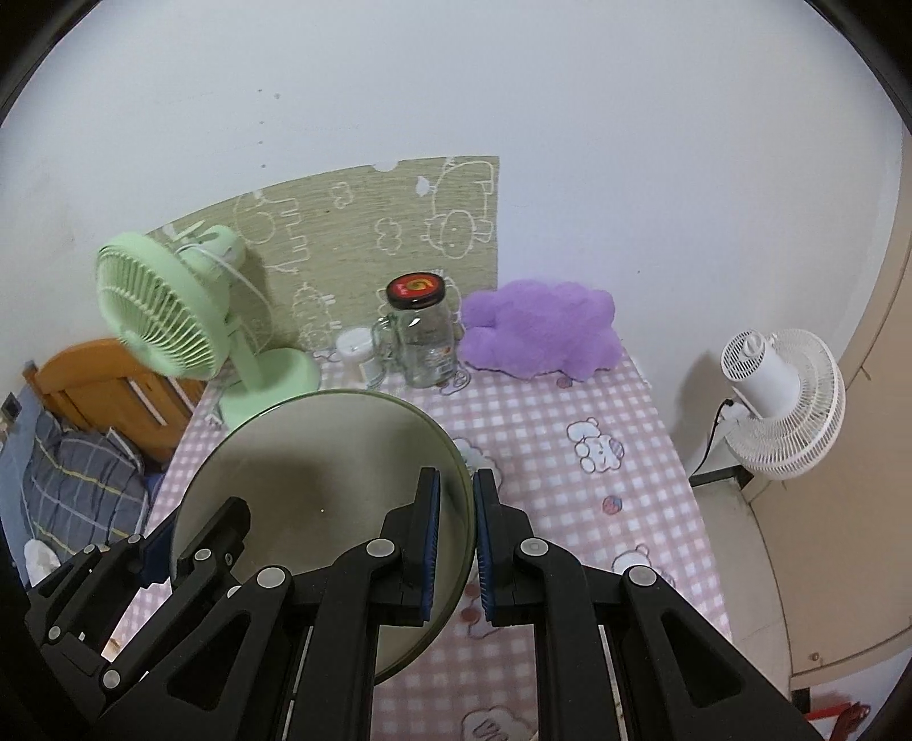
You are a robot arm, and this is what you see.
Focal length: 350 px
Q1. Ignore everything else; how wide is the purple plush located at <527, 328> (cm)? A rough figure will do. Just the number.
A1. 12

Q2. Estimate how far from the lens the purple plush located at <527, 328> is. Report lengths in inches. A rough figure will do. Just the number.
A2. 17

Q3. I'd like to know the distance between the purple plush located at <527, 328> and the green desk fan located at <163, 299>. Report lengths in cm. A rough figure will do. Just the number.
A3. 42

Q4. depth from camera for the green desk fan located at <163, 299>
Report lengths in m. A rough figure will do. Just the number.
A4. 0.23

